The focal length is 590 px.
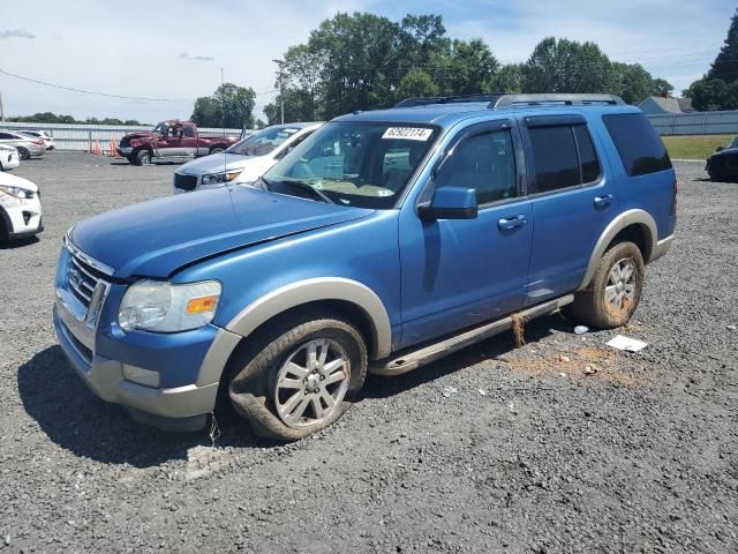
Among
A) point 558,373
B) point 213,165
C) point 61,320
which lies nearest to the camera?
point 61,320

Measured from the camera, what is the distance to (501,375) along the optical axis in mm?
4363

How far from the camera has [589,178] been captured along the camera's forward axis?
473 centimetres

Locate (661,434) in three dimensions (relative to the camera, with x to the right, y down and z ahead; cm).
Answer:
(175, 94, 356)

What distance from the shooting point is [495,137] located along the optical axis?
4.16 meters

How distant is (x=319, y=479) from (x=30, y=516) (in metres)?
1.36

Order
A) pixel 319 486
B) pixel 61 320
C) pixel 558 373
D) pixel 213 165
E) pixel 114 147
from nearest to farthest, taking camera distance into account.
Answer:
pixel 319 486, pixel 61 320, pixel 558 373, pixel 213 165, pixel 114 147

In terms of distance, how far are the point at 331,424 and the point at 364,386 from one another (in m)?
0.63

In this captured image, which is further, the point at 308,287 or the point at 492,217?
the point at 492,217

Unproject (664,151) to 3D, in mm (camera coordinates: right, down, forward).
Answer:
(2770, -1172, 5559)

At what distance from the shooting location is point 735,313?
575 centimetres

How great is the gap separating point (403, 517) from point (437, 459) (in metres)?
0.54

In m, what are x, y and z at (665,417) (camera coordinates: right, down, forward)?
(1.89, 0.89, 3.77)

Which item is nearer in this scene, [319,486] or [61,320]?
[319,486]

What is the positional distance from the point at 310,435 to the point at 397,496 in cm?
73

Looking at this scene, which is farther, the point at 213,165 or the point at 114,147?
the point at 114,147

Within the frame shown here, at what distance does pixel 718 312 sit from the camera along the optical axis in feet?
19.0

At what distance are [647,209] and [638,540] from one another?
3368mm

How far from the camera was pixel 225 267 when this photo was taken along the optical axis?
296 centimetres

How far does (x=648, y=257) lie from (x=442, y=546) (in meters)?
3.90

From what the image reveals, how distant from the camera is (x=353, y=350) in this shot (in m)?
3.55

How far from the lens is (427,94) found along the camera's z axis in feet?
259

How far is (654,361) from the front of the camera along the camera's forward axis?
4.63m
